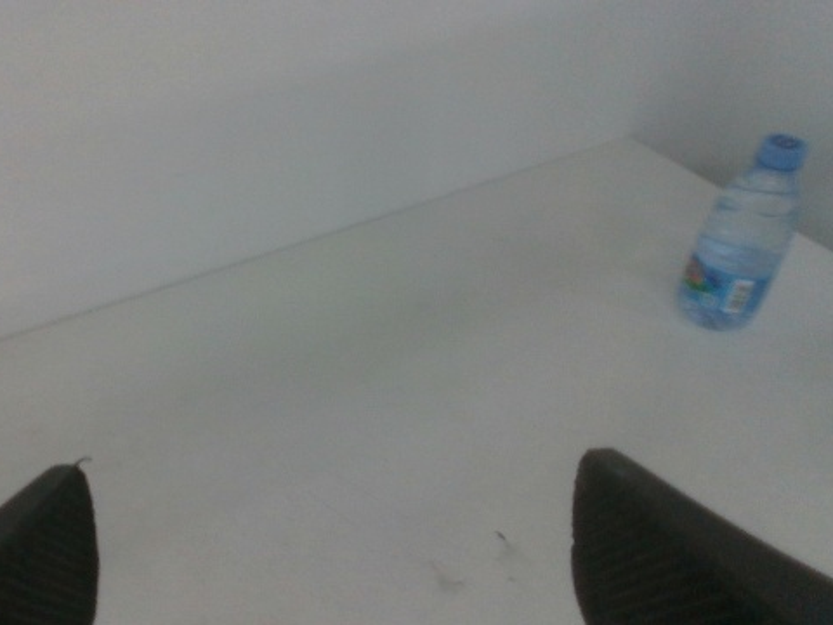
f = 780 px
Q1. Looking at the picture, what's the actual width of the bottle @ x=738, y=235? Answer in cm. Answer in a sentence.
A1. In reality, the bottle @ x=738, y=235 is 6 cm wide.

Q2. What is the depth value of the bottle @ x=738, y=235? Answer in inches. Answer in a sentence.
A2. In this image, the depth of the bottle @ x=738, y=235 is roughly 23 in.

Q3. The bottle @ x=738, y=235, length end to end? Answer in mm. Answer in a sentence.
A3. The maximum extent of the bottle @ x=738, y=235 is roughly 162 mm.

